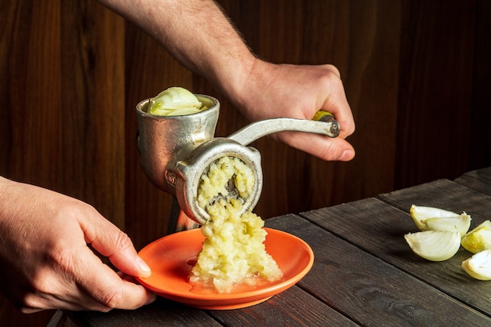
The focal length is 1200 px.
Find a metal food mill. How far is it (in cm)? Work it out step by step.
Location: (201, 149)
Edges: (143, 168), (337, 122)
Apparent size = sqrt((337 - 143)^2 + (168 - 122)^2) = 199 px
Real size ≈ 21.1 cm
Depth = focal length * real size / apparent size = 1200 * 21.1 / 199 = 127.2 cm
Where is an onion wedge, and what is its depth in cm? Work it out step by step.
Location: (434, 244)
Edges: (405, 240), (460, 245)
Apparent size = sqrt((460 - 405)^2 + (245 - 240)^2) = 55 px
Real size ≈ 6.0 cm
Depth = focal length * real size / apparent size = 1200 * 6.0 / 55 = 130.9 cm
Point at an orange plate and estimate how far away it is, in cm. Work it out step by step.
Location: (188, 248)
Edges: (136, 278), (310, 267)
Apparent size = sqrt((310 - 136)^2 + (278 - 267)^2) = 174 px
Real size ≈ 18.5 cm
Depth = focal length * real size / apparent size = 1200 * 18.5 / 174 = 127.6 cm
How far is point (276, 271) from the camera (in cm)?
124.5
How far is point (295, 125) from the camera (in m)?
1.41
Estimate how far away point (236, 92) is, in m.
1.58
